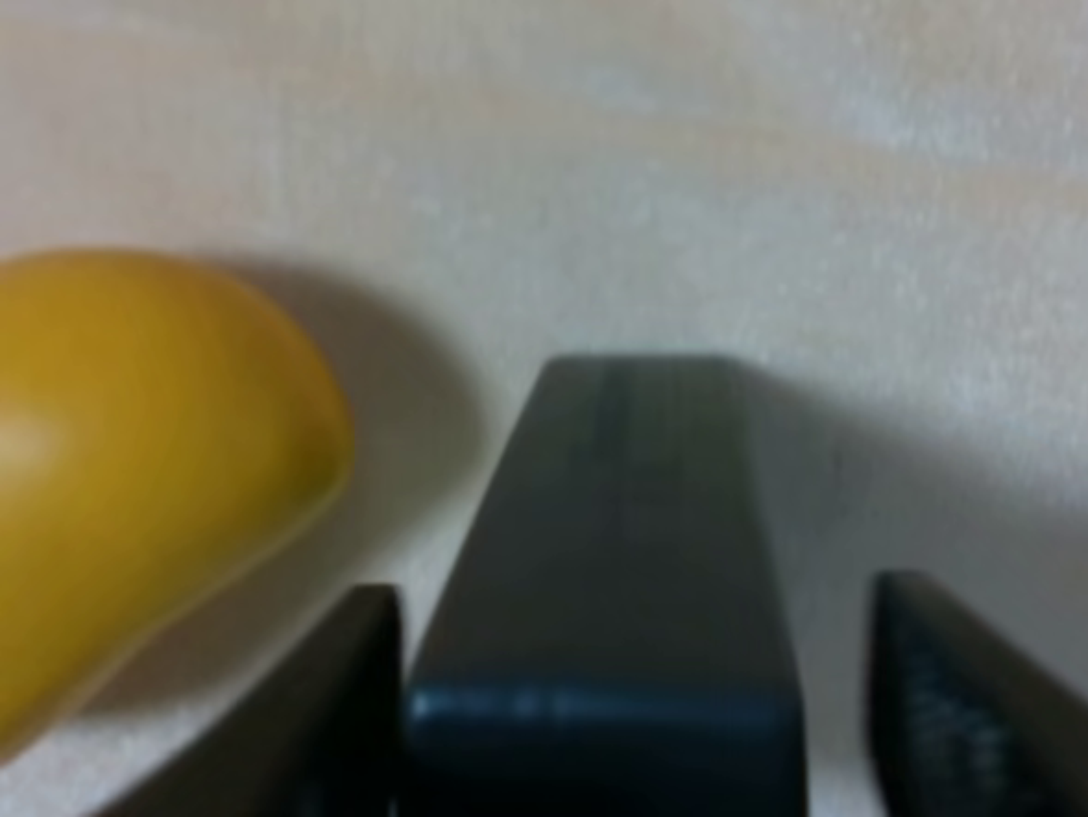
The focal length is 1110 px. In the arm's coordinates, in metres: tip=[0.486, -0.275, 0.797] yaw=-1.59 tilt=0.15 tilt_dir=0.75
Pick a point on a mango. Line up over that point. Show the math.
Mango: at (178, 429)
Where the gripper would land: (656, 443)
Error right in the picture ≈ -0.063 m
Error up in the picture ≈ 0.014 m
Picture right, in the arm's axes = (cos(yaw), sin(yaw)) = (cos(-1.59), sin(-1.59)) = (-0.019, -1.000)
Picture up, in the arm's axes = (-sin(yaw), cos(yaw)) = (1.000, -0.019)
Move = error right * picture right + error up * picture up = -0.063 * (-0.019, -1.000) + 0.014 * (1.000, -0.019) = (0.015, 0.063) m
Goal = tip + move = (0.486, -0.275) + (0.015, 0.063) = (0.501, -0.212) m
Length of the move = sqrt(0.015^2 + 0.063^2) = 0.065 m
Already lined up (within 0.02 m)? 0.065 >= 0.02, so no
